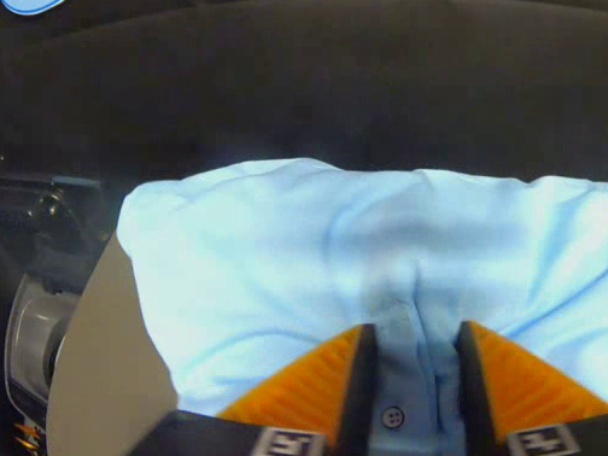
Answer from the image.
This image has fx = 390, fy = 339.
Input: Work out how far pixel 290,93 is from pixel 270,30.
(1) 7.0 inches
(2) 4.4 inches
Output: (2) 4.4 inches
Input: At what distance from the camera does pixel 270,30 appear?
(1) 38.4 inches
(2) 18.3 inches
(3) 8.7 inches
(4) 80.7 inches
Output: (2) 18.3 inches
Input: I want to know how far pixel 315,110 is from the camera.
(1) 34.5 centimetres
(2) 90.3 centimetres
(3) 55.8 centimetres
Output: (3) 55.8 centimetres
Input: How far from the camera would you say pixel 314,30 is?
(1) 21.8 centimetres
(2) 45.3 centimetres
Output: (2) 45.3 centimetres
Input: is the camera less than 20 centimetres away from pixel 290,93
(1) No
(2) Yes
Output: (1) No
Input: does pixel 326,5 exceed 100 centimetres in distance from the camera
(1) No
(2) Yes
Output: (1) No
